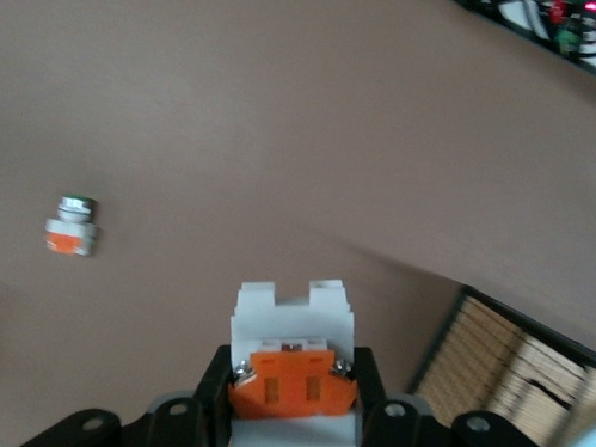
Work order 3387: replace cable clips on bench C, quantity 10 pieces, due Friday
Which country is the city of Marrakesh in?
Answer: Marrakesh is in Morocco.
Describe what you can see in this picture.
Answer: A gripper with white, orange and black parts reaches over a plain brownish surface, with a small white and orange object to the left, a dark-framed tan item at the lower right and a cluttered dark area at the top right.
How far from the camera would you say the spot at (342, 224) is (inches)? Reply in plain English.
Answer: Looks like 20.8 inches.
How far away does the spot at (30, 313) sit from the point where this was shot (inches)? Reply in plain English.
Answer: Roughly 21.7 inches.
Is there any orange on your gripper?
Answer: Yes, there is an orange part on the gripper.
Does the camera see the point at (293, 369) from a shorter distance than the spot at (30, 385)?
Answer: yes
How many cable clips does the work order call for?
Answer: The work order calls for 10 pieces.
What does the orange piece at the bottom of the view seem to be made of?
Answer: Hard plastic
